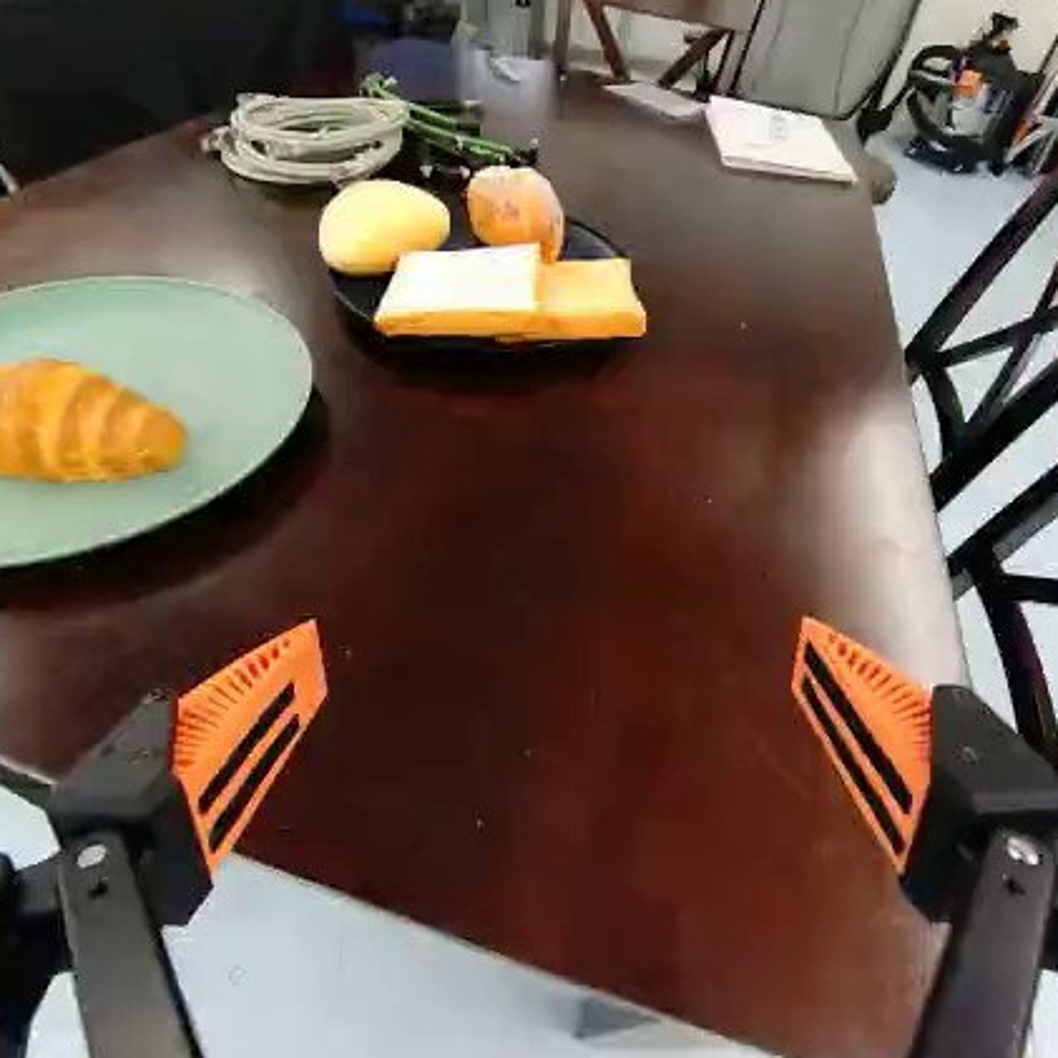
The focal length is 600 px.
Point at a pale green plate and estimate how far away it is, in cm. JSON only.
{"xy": [245, 393], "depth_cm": 35.1}
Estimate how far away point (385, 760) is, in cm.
23.5
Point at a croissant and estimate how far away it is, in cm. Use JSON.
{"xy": [51, 420], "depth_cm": 28.6}
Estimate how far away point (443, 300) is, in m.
0.394
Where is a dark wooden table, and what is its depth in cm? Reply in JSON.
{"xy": [584, 637], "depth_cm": 28.2}
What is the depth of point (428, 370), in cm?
40.8
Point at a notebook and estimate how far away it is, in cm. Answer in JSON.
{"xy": [782, 139], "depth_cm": 82.7}
